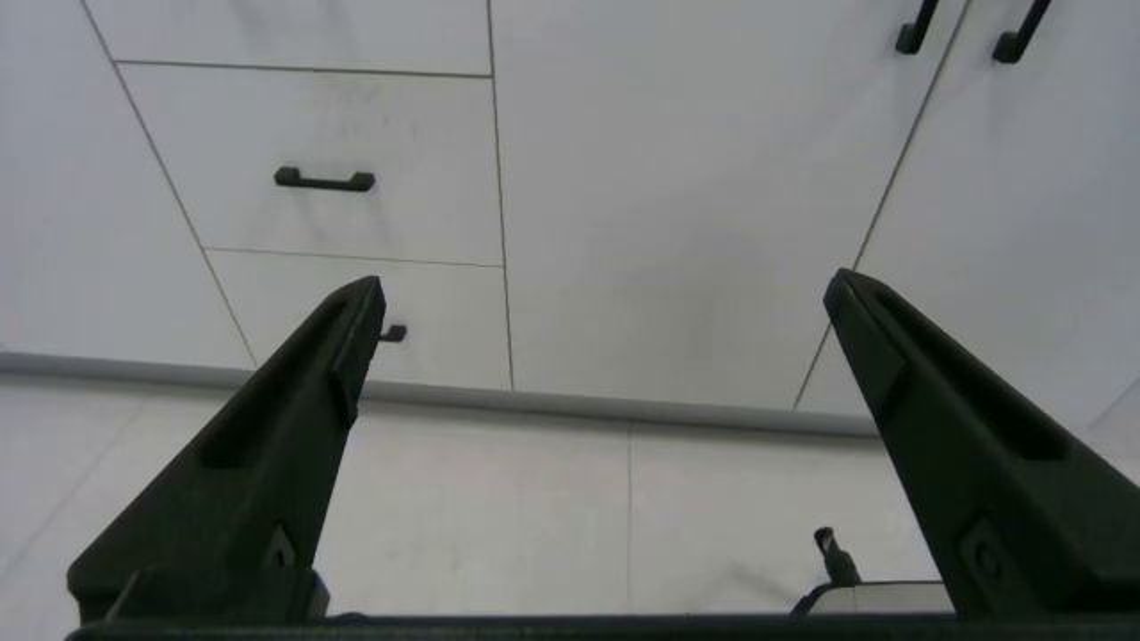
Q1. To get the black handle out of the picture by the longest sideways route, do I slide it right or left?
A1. left

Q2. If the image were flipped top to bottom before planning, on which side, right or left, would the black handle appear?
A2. right

